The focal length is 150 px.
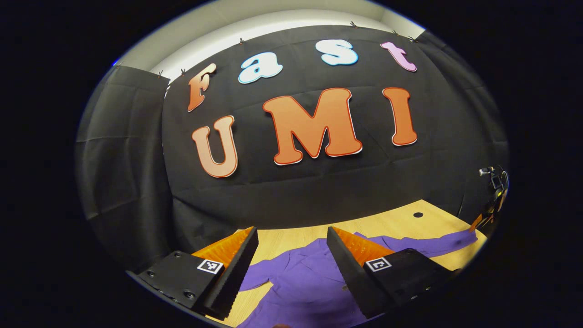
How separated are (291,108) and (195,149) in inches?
24.71

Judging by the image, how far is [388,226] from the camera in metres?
0.513

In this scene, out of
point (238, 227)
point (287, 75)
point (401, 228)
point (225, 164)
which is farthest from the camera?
point (238, 227)

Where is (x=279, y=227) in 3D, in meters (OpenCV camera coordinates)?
(-0.061, 0.393, 0.785)

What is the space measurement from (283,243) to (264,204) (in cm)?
25.2

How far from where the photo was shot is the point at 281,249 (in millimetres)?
569

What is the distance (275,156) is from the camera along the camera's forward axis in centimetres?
65.7

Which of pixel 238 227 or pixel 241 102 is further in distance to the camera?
pixel 238 227

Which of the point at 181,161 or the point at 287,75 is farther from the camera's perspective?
the point at 181,161

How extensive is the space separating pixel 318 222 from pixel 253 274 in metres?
0.468

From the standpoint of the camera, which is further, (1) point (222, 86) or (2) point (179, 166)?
(2) point (179, 166)

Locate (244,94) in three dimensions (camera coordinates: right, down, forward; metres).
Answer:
(-0.230, -0.419, 0.626)

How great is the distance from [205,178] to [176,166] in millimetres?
308

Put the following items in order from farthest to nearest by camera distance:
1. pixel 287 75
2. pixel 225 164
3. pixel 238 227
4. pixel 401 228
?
pixel 238 227 > pixel 225 164 > pixel 287 75 > pixel 401 228

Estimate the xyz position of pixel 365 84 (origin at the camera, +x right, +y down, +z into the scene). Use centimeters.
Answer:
(35.3, -44.6, 50.7)

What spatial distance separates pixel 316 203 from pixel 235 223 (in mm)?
532

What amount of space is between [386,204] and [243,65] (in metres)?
1.173

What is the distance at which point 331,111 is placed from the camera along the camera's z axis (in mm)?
566

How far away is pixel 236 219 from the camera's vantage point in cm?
80.5

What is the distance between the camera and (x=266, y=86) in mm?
598

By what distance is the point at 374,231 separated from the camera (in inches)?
20.71

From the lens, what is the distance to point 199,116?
701 mm

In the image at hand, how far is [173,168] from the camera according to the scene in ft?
2.641
